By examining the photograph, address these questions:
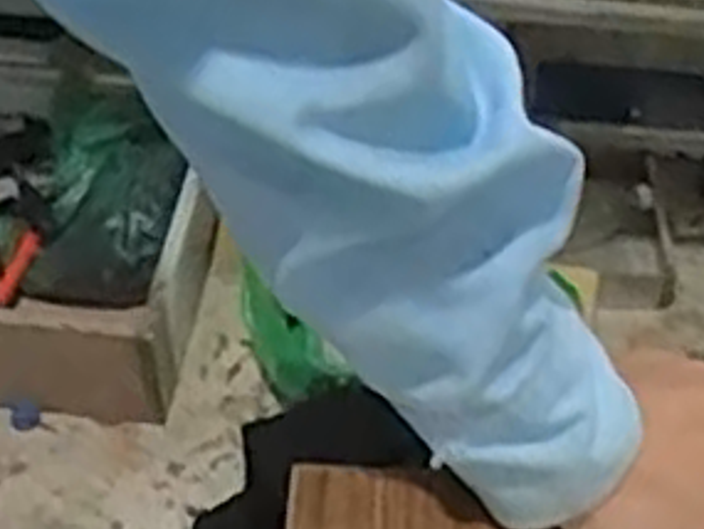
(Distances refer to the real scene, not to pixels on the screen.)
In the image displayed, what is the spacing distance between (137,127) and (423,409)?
1.211m

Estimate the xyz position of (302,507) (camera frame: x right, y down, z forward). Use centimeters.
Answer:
(-1.7, 8.7, 50.1)

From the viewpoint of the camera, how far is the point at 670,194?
1816 millimetres

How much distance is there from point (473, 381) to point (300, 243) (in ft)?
0.234

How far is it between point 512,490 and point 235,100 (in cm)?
16.6

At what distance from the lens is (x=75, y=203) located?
164.4 centimetres

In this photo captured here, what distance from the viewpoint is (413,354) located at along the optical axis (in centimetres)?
43.9

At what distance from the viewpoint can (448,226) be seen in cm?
41.4

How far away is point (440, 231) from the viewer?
0.413 metres

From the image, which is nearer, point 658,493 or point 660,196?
point 658,493

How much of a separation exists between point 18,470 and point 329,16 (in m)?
1.243

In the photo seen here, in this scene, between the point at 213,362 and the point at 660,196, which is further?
the point at 660,196

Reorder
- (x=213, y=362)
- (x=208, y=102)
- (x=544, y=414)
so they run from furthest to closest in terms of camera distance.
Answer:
(x=213, y=362), (x=544, y=414), (x=208, y=102)

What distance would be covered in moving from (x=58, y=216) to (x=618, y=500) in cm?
128.0

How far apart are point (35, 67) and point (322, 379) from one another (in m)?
0.522

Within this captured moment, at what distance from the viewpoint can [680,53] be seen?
6.068 ft

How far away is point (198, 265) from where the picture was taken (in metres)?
1.674

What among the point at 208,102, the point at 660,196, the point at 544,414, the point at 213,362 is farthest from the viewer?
the point at 660,196

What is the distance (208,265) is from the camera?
1665mm

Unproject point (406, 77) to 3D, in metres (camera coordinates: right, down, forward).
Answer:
(0.015, -0.051, 0.382)

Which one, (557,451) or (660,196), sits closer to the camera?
(557,451)

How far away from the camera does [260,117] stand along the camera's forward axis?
15.06 inches

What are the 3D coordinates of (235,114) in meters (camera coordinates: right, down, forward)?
(-0.032, -0.041, 0.387)
